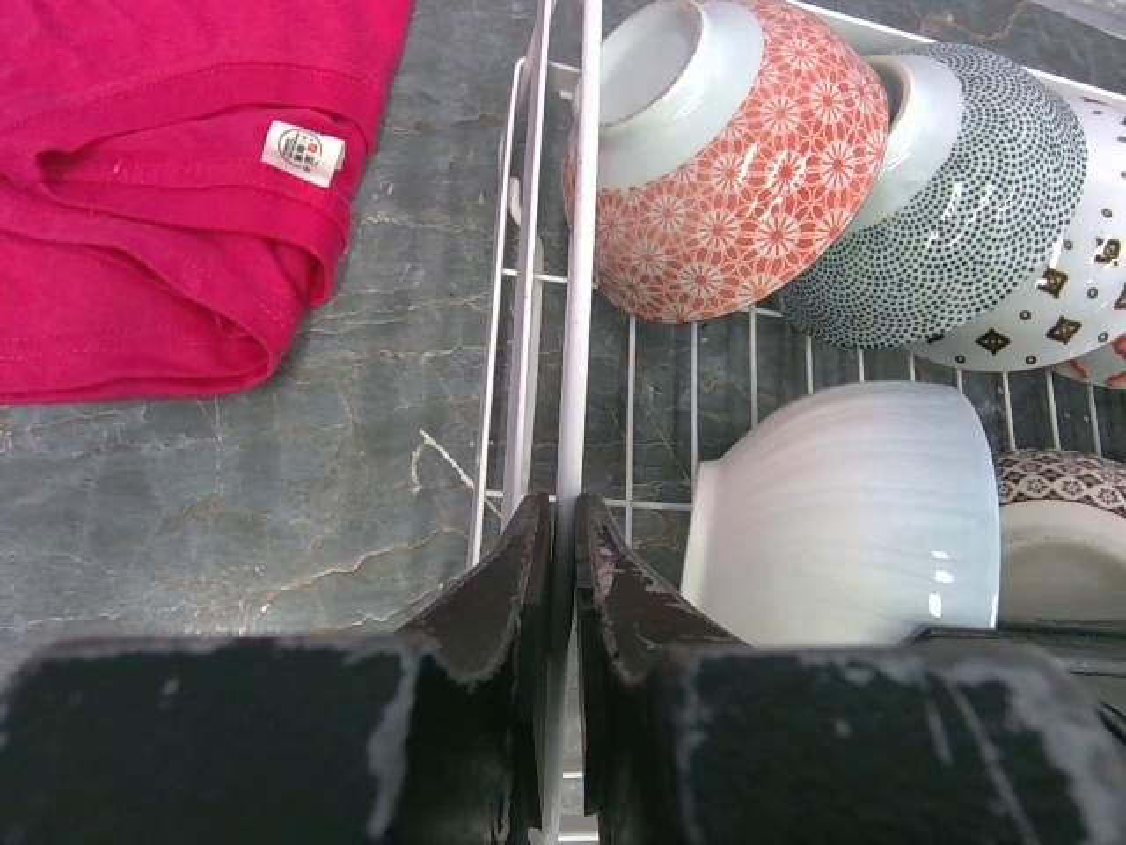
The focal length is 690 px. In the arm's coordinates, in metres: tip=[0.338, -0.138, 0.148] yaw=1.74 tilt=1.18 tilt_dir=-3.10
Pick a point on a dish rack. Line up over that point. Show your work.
Dish rack: at (607, 404)
Spot straight below the gripper: (561, 510)
Offset right in the image ≈ 0.058 m
Offset up in the image ≈ 0.067 m
Image right, in the arm's axes = (cos(yaw), sin(yaw)) = (cos(1.74), sin(1.74)) = (-0.168, 0.986)
Image up, in the arm's axes = (-sin(yaw), cos(yaw)) = (-0.986, -0.168)
Move = offset right · image right + offset up · image up = 0.058 · (-0.168, 0.986) + 0.067 · (-0.986, -0.168) = (-0.076, 0.046) m
New position = tip + move = (0.338, -0.138) + (-0.076, 0.046) = (0.262, -0.092) m
Distance to move = √((-0.076)² + 0.046²) = 0.089 m
Lined up before moving (within 0.02 m)? 0.089 ≥ 0.02, so no
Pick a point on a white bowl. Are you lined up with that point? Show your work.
White bowl: at (847, 529)
Spot straight below the gripper: (561, 510)
Offset right in the image ≈ 0.063 m
Offset up in the image ≈ -0.005 m
Image right, in the arm's axes = (cos(yaw), sin(yaw)) = (cos(1.74), sin(1.74)) = (-0.168, 0.986)
Image up, in the arm's axes = (-sin(yaw), cos(yaw)) = (-0.986, -0.168)
Move = offset right · image right + offset up · image up = 0.063 · (-0.168, 0.986) + (-0.005) · (-0.986, -0.168) = (-0.006, 0.063) m
New position = tip + move = (0.338, -0.138) + (-0.006, 0.063) = (0.332, -0.075) m
Distance to move = √((-0.006)² + 0.063²) = 0.063 m
Lined up (within 0.02 m)? 0.063 ≥ 0.02, so no
